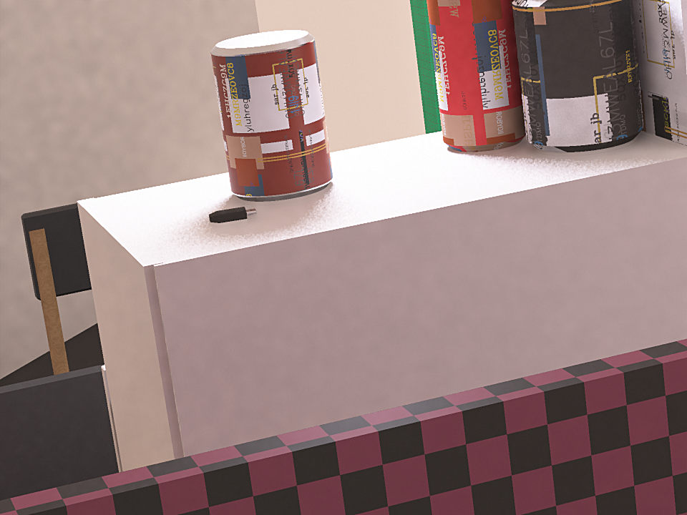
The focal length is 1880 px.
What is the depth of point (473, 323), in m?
1.265
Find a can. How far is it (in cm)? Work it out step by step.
Pixel: (272, 115)
Edge pixels: (260, 32), (284, 199)
Size in pixels = √((284 − 260)² + (199 − 32)²) = 169 px
Physical size ≈ 12.1 cm
Distance from the camera = focal length × physical size / size in pixels = 1880 × 12.1 / 169 = 134.6 cm
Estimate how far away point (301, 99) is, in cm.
130.7
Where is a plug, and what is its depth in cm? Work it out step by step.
Pixel: (230, 214)
Edge pixels: (209, 218), (255, 211)
Size in pixels = √((255 − 209)² + (218 − 211)²) = 47 px
Physical size ≈ 3.2 cm
Distance from the camera = focal length × physical size / size in pixels = 1880 × 3.2 / 47 = 128.0 cm
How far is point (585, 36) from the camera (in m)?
1.319
